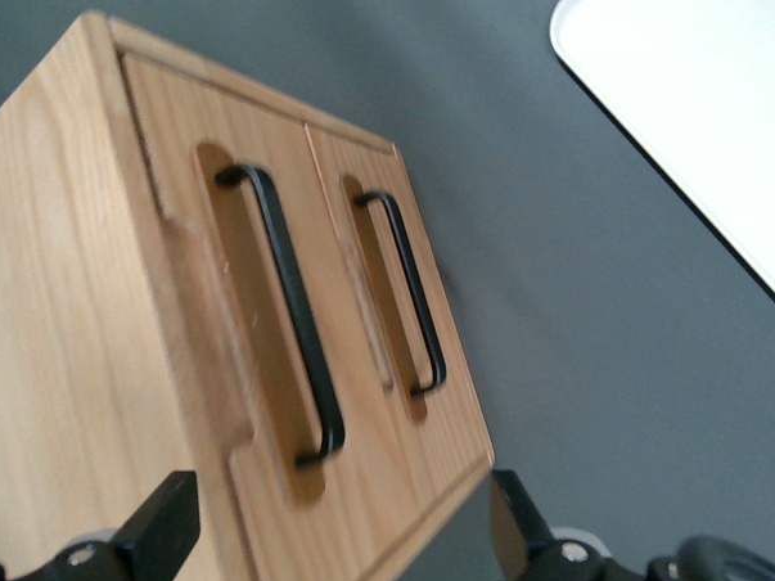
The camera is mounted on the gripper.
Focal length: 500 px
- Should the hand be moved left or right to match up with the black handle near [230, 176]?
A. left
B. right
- A
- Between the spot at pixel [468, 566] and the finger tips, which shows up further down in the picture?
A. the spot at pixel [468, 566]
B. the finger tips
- A
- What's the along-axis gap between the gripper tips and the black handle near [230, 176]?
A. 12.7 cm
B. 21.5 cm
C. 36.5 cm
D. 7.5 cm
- A
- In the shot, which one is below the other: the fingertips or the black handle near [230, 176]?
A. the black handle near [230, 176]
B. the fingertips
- B
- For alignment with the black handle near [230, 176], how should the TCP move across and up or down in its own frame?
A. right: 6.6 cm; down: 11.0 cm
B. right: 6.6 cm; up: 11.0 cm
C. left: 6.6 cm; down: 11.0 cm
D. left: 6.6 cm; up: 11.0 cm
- D
